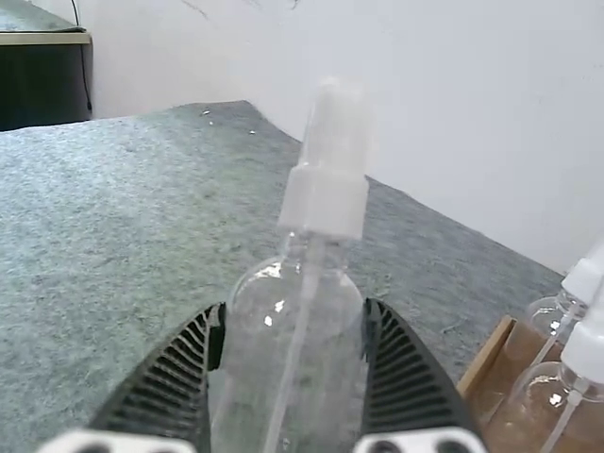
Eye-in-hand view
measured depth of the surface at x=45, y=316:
29.9 centimetres.
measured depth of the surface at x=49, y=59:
111.4 centimetres.
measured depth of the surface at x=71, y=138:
52.4 centimetres.
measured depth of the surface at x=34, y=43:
107.4 centimetres.
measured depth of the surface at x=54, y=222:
39.3 centimetres.
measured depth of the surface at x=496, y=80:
51.1 centimetres.
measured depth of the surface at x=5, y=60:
105.7 centimetres.
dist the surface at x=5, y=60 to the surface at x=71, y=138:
77.5 centimetres.
